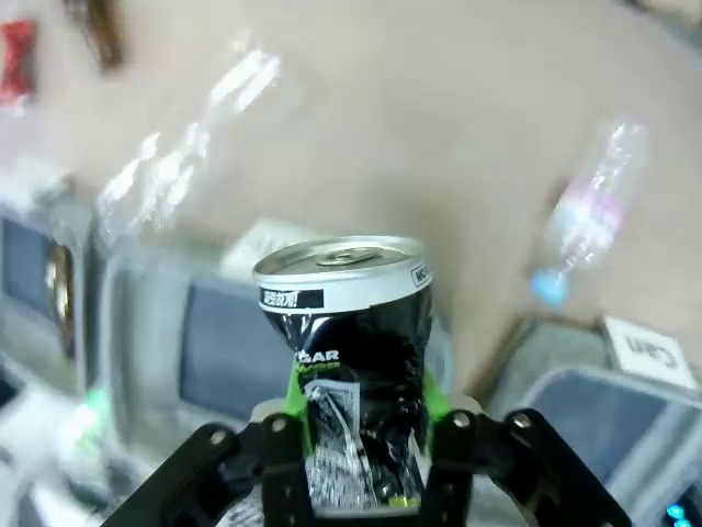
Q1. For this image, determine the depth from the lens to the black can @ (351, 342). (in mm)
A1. That's 116 millimetres.

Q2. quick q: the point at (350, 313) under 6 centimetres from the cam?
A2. no

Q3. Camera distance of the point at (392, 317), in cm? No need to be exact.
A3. 12 centimetres.

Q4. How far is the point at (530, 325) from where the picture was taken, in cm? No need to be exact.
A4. About 33 centimetres from the camera.

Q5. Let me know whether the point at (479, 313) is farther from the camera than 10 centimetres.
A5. yes

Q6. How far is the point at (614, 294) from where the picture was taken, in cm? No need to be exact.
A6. Looks like 32 centimetres.

